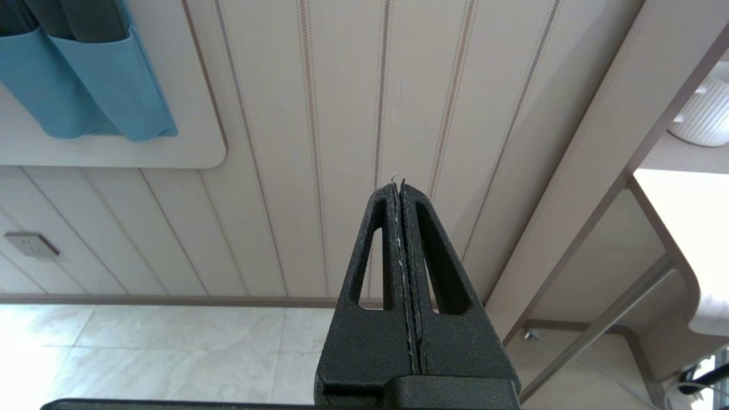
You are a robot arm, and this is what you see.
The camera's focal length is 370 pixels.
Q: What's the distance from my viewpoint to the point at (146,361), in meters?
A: about 1.084 meters
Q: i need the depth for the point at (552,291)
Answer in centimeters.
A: about 105.4 centimeters
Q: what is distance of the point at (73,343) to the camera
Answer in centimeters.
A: about 113.1 centimeters
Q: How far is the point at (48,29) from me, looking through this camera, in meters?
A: about 0.521 meters
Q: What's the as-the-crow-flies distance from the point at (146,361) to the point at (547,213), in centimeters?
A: about 114.6 centimeters
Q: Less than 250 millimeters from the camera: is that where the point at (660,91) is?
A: no
